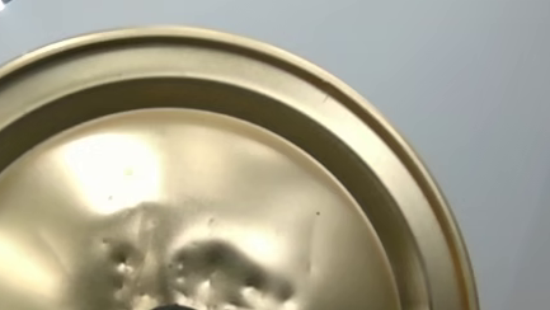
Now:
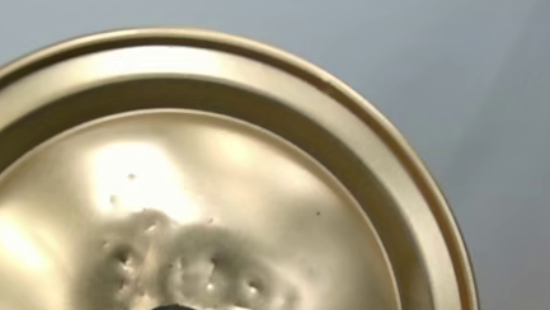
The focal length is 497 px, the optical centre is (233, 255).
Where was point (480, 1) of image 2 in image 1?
[508, 128]
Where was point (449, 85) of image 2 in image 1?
[497, 199]
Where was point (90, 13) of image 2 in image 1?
hidden
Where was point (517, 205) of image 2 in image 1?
out of view
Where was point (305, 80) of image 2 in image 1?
moved
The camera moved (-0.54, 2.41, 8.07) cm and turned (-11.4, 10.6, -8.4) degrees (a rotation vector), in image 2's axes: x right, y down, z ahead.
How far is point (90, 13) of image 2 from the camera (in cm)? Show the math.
In image 1: hidden, so can't triangulate
Estimated depth ≈ 28.8 cm
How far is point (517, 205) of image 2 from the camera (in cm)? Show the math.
In image 1: out of view, so can't triangulate
Estimated depth ≈ 50.4 cm
